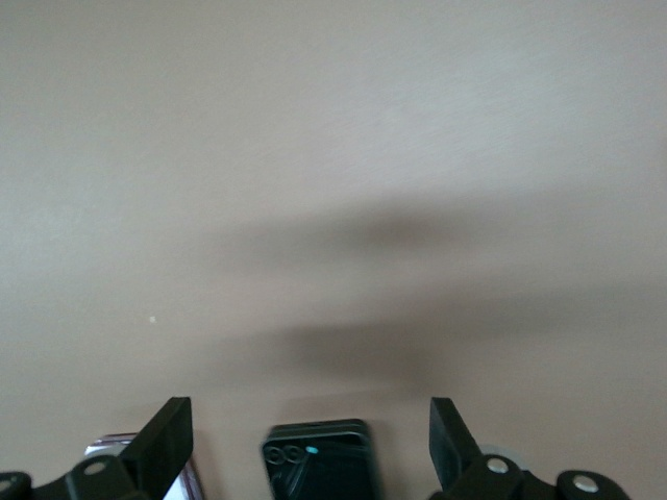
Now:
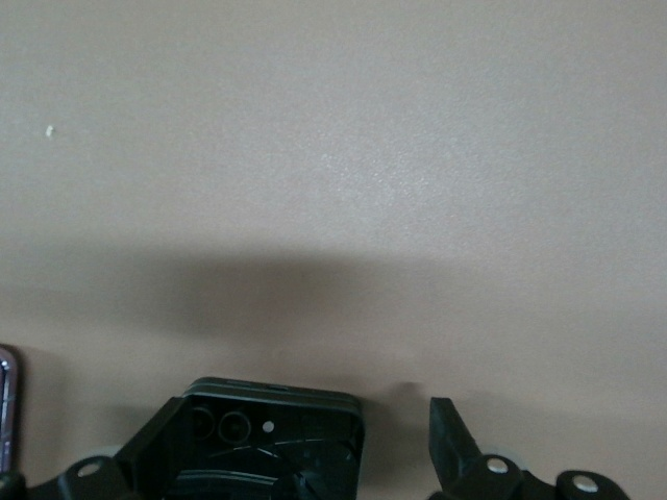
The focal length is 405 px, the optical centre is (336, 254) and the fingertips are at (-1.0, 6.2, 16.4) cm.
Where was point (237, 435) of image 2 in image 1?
[296, 458]
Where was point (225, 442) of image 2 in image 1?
[292, 462]
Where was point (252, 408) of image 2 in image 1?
[301, 442]
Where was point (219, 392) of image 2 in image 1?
[281, 435]
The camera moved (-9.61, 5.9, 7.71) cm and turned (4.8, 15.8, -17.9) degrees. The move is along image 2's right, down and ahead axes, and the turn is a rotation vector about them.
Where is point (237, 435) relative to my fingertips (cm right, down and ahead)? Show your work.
Same point in image 1: (296, 458)
Lens distortion: small
Corrected for the turn = (296, 458) rotated by (-4.8, -15.8, 17.9) degrees = (95, 480)
Disparity in x = 95 − 237 = -142 px
Pixels from centre = 95 − 336 = -241 px
Depth = (focal length × move right − pixels from centre × move ahead) / disparity = (405 × (-9.61) − (-241) × 7.71) / (-142) = (-3892.05 − (-1858.11)) / (-142) = -2033.94 / (-142) = 14.3 cm
Right of the camera = (x − centre x) × depth / focal length = (237 − 336) × 14.3 / 405 = -3.5 cm
Down from the camera = (y − centre y) × depth / focal length = (435 − 254) × 14.3 / 405 = 6.4 cm
Offset = (right, down, depth) − fingertips = (-3.5, 6.4, 14.3) − (-1.0, 6.2, 16.4) = (-2.5, 0.2, -2.1) cm
Between the fingers? maybe
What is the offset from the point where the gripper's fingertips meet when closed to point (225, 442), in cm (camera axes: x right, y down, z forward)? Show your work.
Same point in image 1: (292, 462)
Lens distortion: small
Corrected for the turn = (292, 462) rotated by (-4.8, -15.8, 17.9) degrees = (89, 483)
Disparity in x = 89 − 225 = -136 px
Pixels from centre = 89 − 336 = -247 px
Depth = (focal length × move right − pixels from centre × move ahead) / disparity = (405 × (-9.61) − (-247) × 7.71) / (-136) = (-3892.05 − (-1904.37)) / (-136) = -1987.68 / (-136) = 14.6 cm
Right of the camera = (x − centre x) × depth / focal length = (225 − 336) × 14.6 / 405 = -4.0 cm
Down from the camera = (y − centre y) × depth / focal length = (442 − 254) × 14.6 / 405 = 6.8 cm
Offset = (right, down, depth) − fingertips = (-4.0, 6.8, 14.6) − (-1.0, 6.2, 16.4) = (-3.0, 0.6, -1.8) cm
Between the fingers? maybe
